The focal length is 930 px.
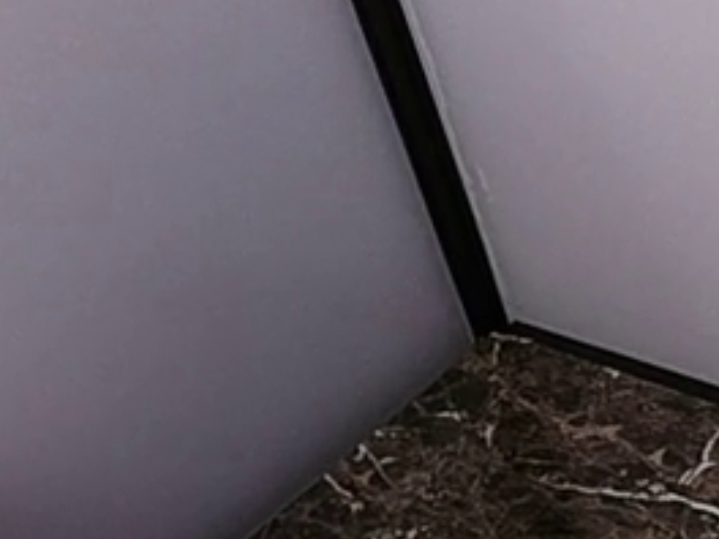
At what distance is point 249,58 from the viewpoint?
0.77 meters

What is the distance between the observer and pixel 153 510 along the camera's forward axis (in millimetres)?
770

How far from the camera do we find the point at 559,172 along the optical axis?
77.2 centimetres

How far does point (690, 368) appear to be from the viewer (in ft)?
2.53

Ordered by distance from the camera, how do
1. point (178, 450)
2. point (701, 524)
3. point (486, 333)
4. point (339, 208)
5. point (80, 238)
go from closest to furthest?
point (701, 524), point (80, 238), point (178, 450), point (339, 208), point (486, 333)

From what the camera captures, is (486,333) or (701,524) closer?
(701,524)

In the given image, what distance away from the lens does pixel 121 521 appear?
29.57 inches

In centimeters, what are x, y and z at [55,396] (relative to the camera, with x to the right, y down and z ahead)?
(-23.9, 9.6, 70.4)

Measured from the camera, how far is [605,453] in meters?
0.71

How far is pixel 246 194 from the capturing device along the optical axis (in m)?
0.79

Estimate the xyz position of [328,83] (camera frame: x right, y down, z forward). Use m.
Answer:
(-0.029, -0.165, 0.818)

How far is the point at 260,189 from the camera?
0.79 metres

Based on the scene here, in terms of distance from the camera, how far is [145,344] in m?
0.75

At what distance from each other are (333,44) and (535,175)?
21.2cm

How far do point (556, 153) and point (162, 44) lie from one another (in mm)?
332

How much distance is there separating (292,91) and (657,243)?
1.092ft

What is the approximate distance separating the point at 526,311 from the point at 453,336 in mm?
81

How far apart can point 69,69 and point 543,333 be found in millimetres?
497

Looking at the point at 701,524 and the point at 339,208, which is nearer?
the point at 701,524

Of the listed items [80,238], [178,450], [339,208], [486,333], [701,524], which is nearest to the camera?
[701,524]

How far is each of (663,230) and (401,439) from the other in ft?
0.97

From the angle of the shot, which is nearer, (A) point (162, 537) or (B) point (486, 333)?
(A) point (162, 537)

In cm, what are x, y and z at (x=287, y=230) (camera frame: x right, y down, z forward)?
(-6.3, -3.5, 81.5)
